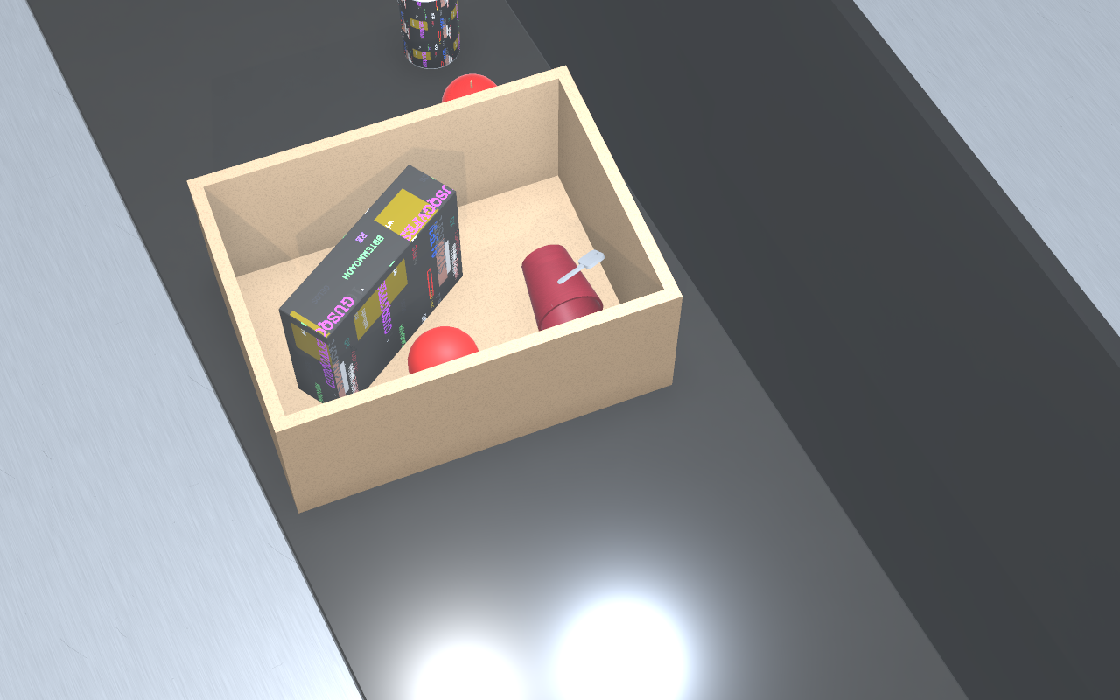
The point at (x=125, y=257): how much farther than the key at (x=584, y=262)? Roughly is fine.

roughly 3 feet

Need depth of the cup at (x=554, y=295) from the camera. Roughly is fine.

roughly 6 feet

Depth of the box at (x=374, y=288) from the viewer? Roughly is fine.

roughly 6 feet

